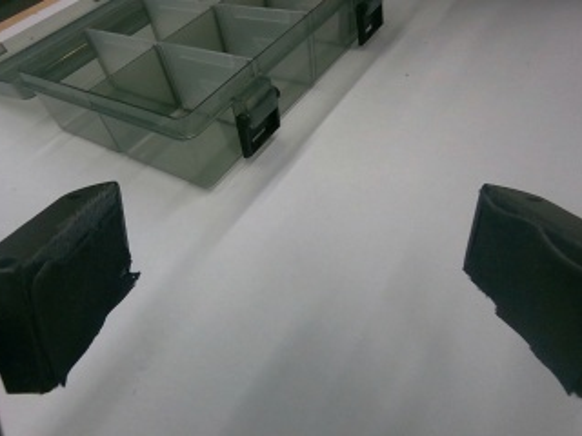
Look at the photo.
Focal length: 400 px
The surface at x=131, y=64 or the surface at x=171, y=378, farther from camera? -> The surface at x=131, y=64
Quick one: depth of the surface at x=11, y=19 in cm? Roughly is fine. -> ~44 cm
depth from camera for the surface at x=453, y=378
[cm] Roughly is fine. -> ~12 cm
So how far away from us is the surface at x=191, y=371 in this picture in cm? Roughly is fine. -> ~13 cm
